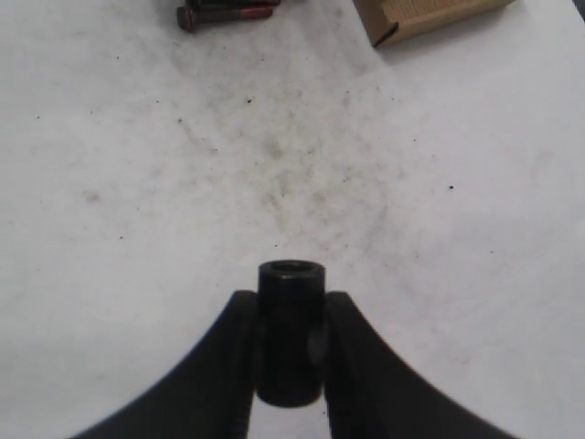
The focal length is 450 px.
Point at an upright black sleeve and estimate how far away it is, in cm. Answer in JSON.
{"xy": [291, 335], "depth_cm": 10.7}
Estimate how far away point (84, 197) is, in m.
0.311
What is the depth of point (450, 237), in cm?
37.0
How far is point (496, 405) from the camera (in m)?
0.358
